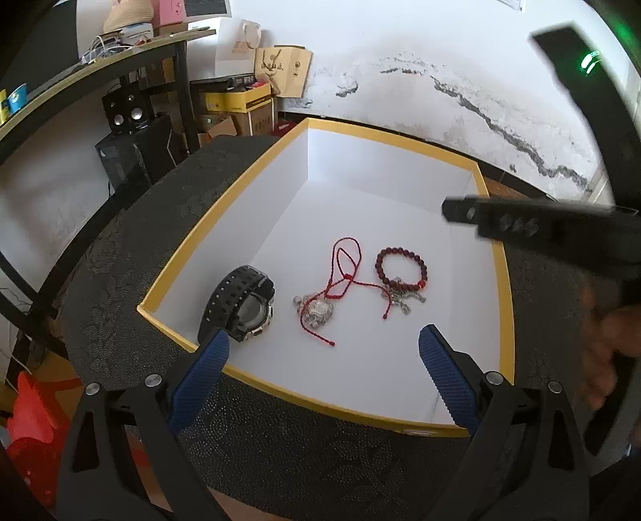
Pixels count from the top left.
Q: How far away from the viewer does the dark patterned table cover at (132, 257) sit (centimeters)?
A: Roughly 27.1 cm
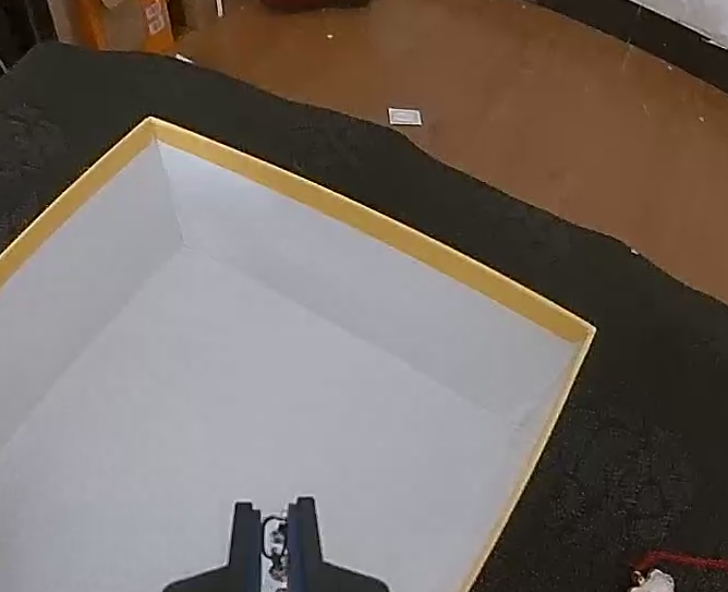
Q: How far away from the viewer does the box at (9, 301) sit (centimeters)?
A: Roughly 28.5 cm
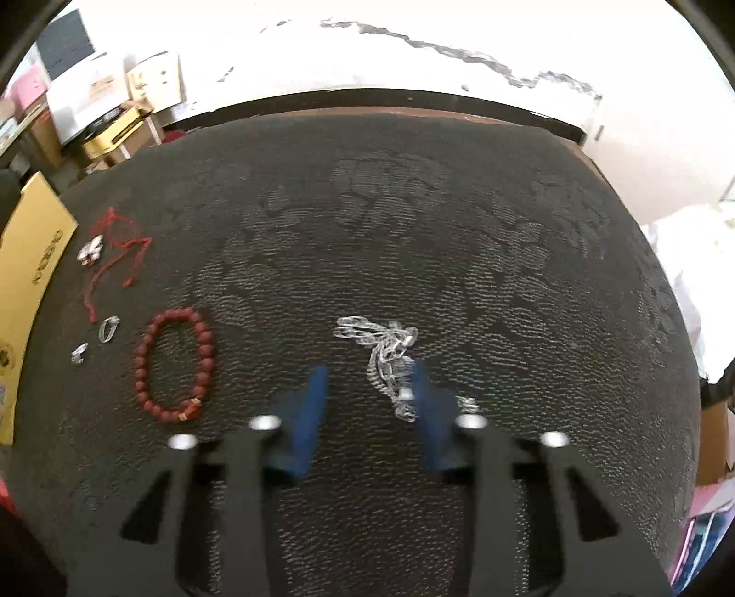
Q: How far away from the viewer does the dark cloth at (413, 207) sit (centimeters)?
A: Roughly 17.9 cm
